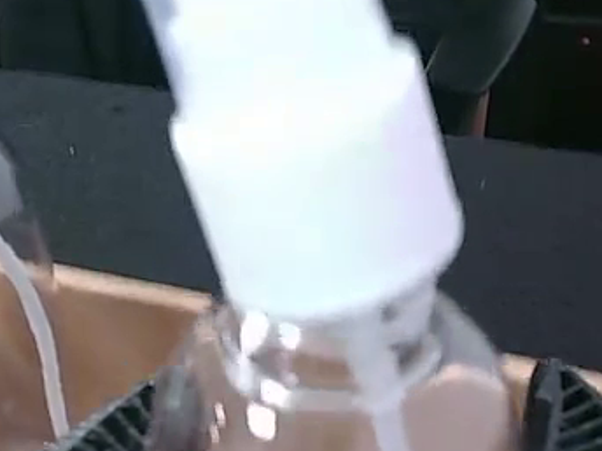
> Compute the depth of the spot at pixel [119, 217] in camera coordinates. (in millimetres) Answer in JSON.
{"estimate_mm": 261}
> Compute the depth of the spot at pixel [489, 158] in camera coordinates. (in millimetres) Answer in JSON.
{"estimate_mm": 288}
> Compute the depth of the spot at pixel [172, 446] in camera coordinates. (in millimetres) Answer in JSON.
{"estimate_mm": 102}
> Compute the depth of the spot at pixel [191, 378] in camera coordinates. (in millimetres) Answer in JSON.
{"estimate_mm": 102}
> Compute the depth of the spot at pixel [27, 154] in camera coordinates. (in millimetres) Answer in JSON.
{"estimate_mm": 297}
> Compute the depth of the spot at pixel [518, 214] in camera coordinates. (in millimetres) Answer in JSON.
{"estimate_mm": 259}
